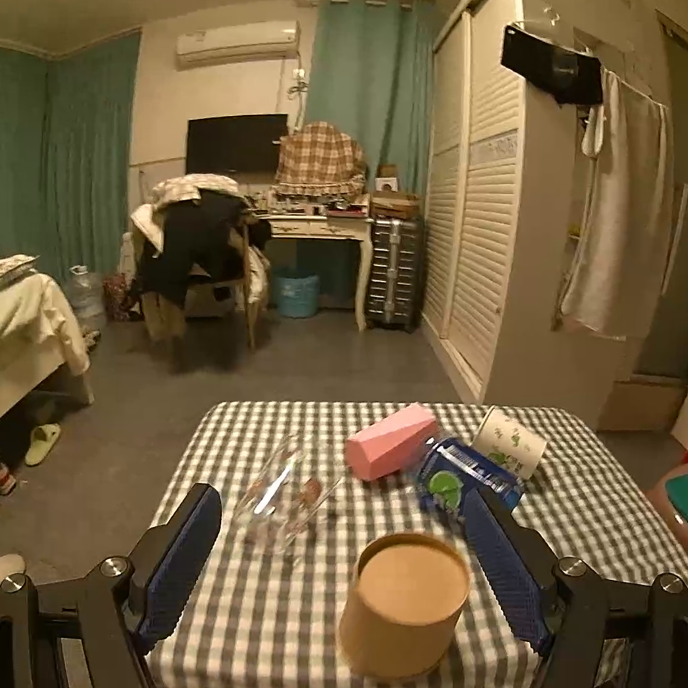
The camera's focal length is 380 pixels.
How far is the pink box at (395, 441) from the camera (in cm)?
41.5
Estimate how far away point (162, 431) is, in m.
1.30
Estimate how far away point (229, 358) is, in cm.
189.7
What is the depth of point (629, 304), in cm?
109.5
